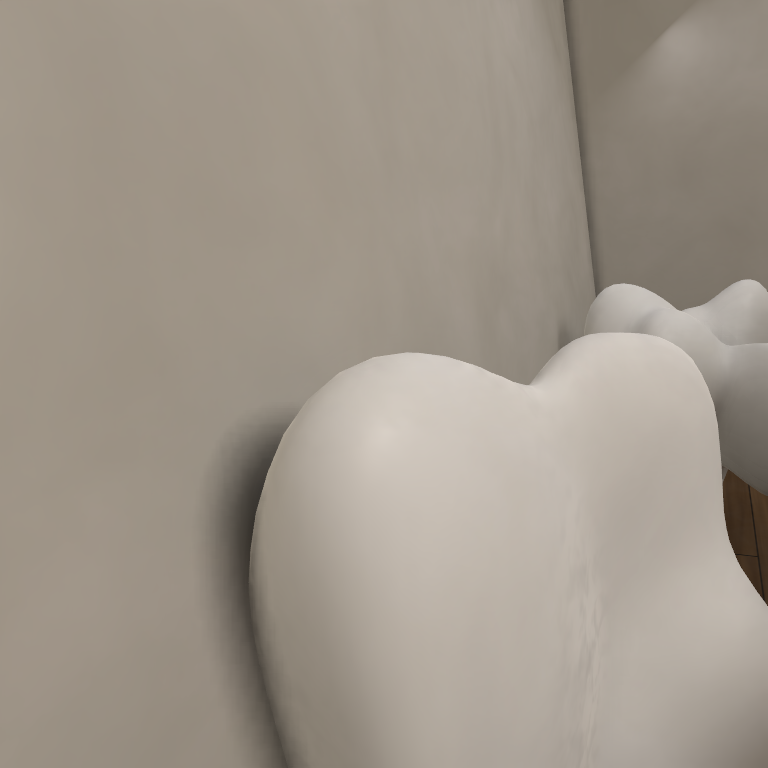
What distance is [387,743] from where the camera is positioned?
38.7 cm

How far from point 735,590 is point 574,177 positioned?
137.5 cm

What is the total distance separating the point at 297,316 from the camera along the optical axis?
525 millimetres

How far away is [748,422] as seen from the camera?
1.20m

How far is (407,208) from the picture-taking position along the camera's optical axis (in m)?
0.73

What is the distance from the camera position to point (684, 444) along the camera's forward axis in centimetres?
67.4

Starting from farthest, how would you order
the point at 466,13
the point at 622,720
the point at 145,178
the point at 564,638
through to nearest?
the point at 466,13 → the point at 622,720 → the point at 564,638 → the point at 145,178

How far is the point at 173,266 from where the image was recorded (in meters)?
0.40

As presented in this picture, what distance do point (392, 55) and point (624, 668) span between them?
0.82 metres

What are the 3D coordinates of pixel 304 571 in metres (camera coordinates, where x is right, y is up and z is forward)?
(-0.056, -0.132, 0.382)

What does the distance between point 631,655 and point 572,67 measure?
1716 millimetres

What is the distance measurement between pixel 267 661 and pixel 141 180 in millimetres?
388

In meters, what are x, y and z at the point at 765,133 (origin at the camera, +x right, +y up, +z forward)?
(1.101, 0.723, 1.569)

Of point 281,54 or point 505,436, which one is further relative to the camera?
point 281,54

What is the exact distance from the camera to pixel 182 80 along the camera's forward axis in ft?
1.37

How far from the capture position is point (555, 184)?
4.869 ft

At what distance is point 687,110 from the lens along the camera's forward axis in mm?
1627

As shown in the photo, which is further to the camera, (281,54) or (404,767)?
(281,54)

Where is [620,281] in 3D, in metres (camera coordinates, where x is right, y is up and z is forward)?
(0.836, 0.362, 1.920)

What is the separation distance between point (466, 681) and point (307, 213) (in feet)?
1.43

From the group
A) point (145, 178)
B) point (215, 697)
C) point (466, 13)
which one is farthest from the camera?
point (466, 13)

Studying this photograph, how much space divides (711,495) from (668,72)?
1454 mm

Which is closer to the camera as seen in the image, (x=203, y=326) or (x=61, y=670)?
(x=61, y=670)
